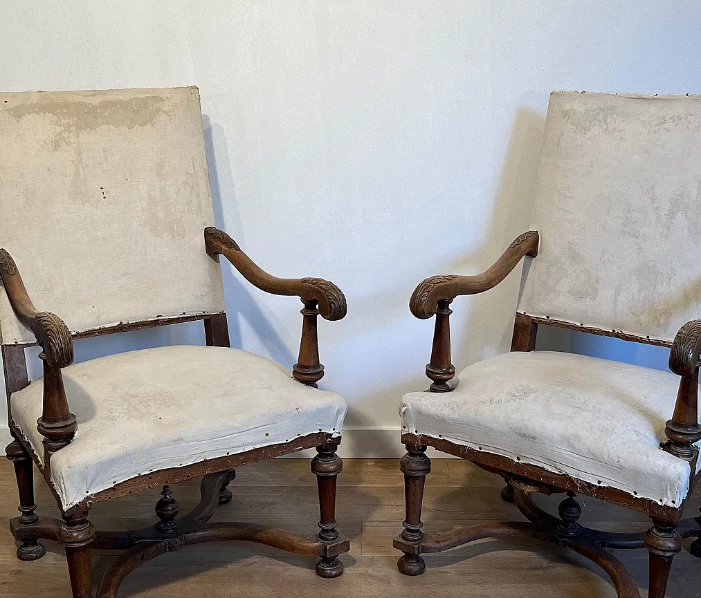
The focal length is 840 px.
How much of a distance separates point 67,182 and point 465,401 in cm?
108

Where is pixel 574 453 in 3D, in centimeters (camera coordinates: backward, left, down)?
(-169, -46, 32)

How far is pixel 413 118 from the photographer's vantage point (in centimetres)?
239

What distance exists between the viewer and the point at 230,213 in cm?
247

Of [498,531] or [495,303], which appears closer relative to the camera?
[498,531]

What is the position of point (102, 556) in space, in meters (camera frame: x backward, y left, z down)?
(-2.07, 0.61, 0.64)

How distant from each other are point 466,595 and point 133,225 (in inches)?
47.2

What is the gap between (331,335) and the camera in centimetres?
255

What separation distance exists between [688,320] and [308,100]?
118cm

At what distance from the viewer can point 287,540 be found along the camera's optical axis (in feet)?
6.62

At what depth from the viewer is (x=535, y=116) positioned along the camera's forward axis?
7.78 feet

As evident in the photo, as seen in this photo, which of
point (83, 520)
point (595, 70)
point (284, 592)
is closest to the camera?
point (83, 520)

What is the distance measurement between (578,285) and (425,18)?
853mm

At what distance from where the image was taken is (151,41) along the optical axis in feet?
7.69

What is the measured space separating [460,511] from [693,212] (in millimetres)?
997

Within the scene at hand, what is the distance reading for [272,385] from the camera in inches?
73.8

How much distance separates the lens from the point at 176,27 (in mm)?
2334

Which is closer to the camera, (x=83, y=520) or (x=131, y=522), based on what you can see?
(x=83, y=520)

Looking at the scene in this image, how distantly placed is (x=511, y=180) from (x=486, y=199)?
0.09m

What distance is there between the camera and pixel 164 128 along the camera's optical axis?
6.95ft

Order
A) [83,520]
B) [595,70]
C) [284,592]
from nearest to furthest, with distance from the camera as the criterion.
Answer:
[83,520]
[284,592]
[595,70]

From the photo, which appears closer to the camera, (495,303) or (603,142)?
(603,142)

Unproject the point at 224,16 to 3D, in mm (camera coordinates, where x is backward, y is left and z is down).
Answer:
(-2325, 344, -774)
